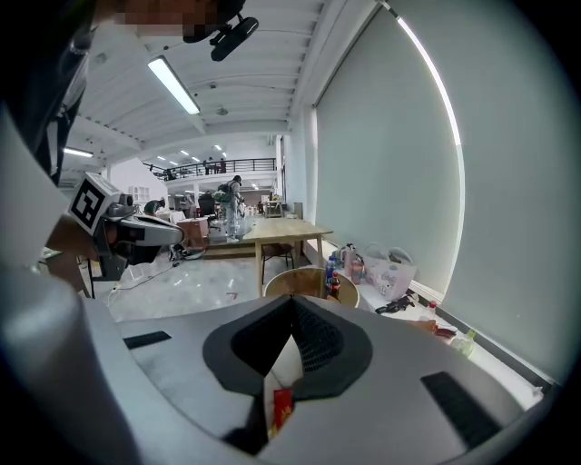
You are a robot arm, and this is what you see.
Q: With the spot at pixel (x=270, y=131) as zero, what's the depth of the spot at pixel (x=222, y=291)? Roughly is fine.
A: -4 feet
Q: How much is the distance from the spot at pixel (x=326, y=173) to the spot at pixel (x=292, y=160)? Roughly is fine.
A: 5 feet
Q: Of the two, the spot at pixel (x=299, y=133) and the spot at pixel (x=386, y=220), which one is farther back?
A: The spot at pixel (x=299, y=133)
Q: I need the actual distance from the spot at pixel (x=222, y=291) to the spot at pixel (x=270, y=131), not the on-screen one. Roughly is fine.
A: 11 feet
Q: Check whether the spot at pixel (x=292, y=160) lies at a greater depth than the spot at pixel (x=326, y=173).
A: Yes
